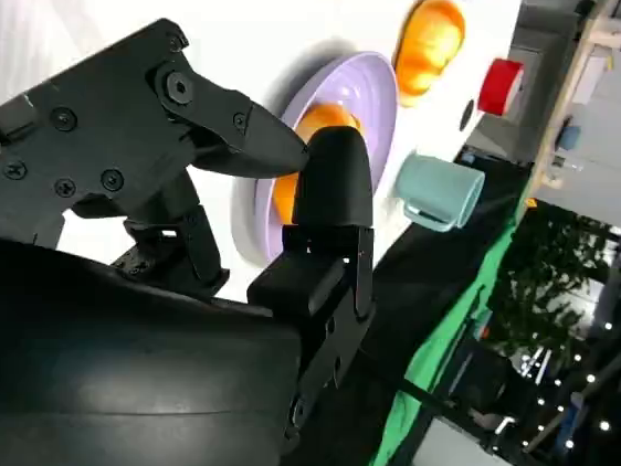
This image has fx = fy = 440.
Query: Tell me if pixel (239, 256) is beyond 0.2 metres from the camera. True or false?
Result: true
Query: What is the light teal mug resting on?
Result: The light teal mug is on the white table.
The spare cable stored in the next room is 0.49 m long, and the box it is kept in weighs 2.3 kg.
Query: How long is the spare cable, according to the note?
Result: 0.49 m long
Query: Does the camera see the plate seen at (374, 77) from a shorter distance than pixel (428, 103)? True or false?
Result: true
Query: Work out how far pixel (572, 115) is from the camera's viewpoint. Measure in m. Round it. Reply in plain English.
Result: The range from the camera to pixel (572, 115) is 2.1 metres.
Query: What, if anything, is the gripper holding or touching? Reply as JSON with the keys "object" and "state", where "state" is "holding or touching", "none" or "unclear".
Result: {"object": "orange-brown bread-like item in the purple dish", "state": "unclear"}
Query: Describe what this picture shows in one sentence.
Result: A black robot gripper reaches over a white table with a purple dish, orange-brown bread-like items, a light teal mug and a red cup-like object, with a cluttered room beyond.
